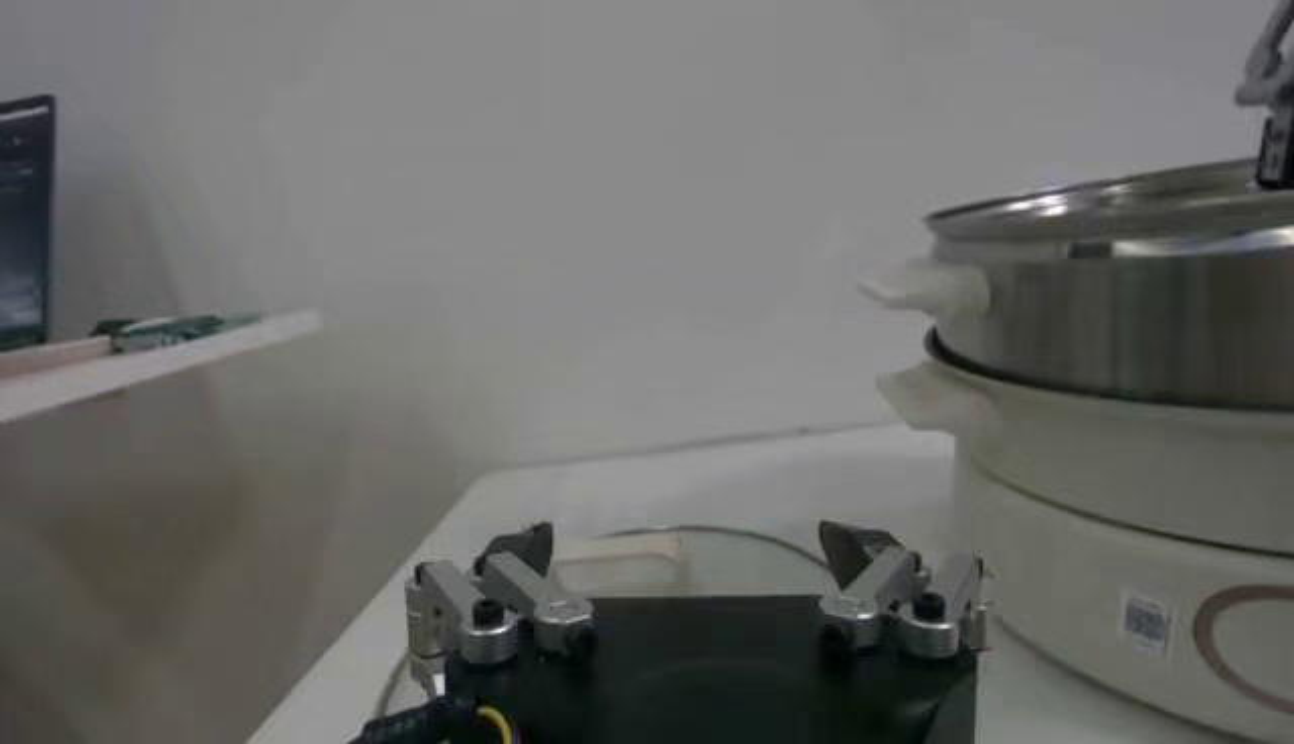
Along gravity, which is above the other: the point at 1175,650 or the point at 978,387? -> the point at 978,387
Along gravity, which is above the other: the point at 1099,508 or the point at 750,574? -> the point at 1099,508
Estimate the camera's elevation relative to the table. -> 25 centimeters
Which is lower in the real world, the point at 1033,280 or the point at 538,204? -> the point at 1033,280
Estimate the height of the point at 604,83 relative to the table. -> 37 centimeters
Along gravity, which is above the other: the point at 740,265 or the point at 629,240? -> the point at 629,240
